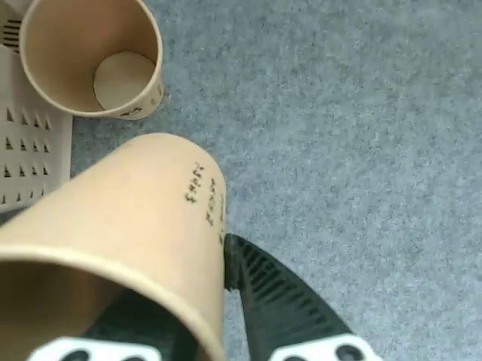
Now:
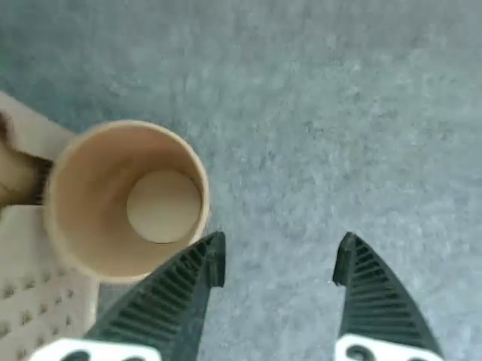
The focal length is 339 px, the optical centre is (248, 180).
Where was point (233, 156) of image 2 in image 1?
[192, 45]
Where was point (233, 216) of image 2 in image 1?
[191, 100]
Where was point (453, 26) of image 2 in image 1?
out of view
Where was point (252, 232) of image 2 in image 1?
[208, 115]
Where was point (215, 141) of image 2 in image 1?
[176, 28]
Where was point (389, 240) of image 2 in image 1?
[326, 127]
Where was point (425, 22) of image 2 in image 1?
out of view
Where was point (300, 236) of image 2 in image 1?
[250, 120]
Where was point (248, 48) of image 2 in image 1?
out of view
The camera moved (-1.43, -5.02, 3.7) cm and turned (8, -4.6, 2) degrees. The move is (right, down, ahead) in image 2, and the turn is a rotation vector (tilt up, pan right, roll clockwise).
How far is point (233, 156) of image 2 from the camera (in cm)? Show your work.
In image 1: (192, 45)
Lens distortion: small
Without the rotation = (192, 45) rotated by (-8, 4.6, -2) degrees = (218, 100)
Shift in y = 100 − 156 = -56 px
Pixels from centre = 100 − 180 = -80 px
Depth = (focal length × move down − pixels from centre × move ahead) / shift = (339 × (-5.02) − (-80) × 3.7) / (-56) = (-1701.78 − (-296)) / (-56) = -1405.78 / (-56) = 25.1 cm
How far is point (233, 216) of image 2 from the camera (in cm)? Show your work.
In image 1: (191, 100)
Lens distortion: small
Without the rotation = (191, 100) rotated by (-8, 4.6, -2) degrees = (218, 151)
Shift in y = 151 − 216 = -65 px
Pixels from centre = 151 − 180 = -29 px
Depth = (focal length × move down − pixels from centre × move ahead) / shift = (339 × (-5.02) − (-29) × 3.7) / (-65) = (-1701.78 − (-107.3)) / (-65) = -1594.48 / (-65) = 24.5 cm
